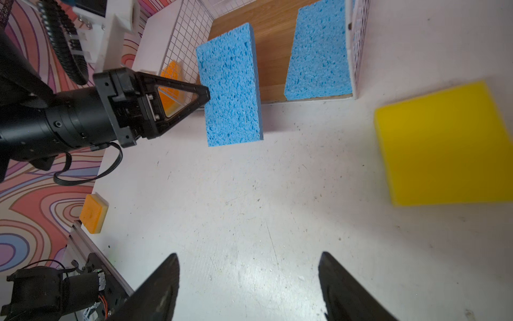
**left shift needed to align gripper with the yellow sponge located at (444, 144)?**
no

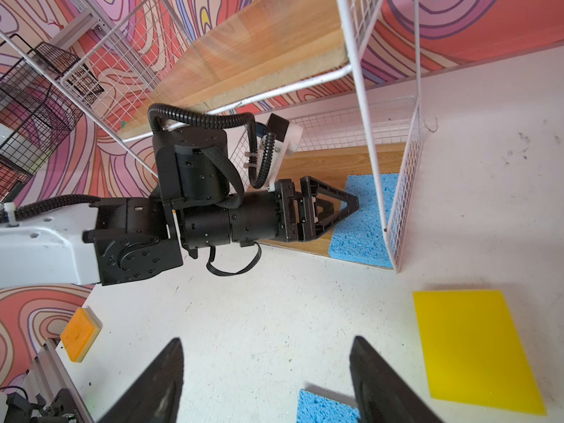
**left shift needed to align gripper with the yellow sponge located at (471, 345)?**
no

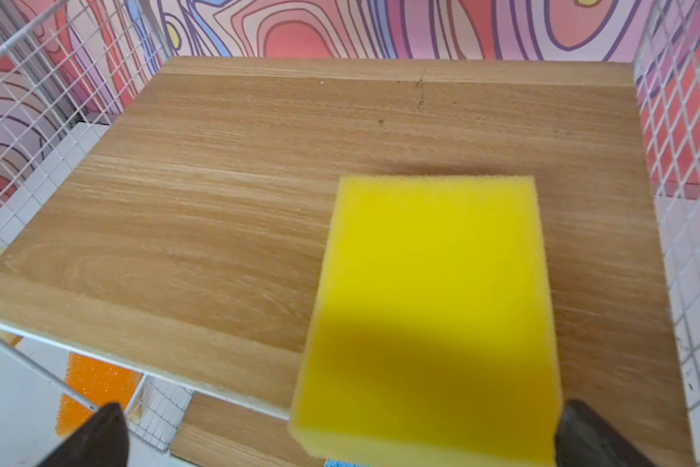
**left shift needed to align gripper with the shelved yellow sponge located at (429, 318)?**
no

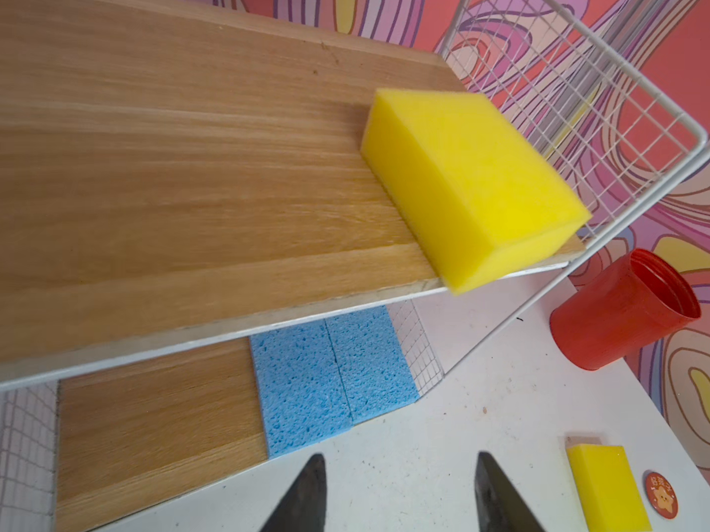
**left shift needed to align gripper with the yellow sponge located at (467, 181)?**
no

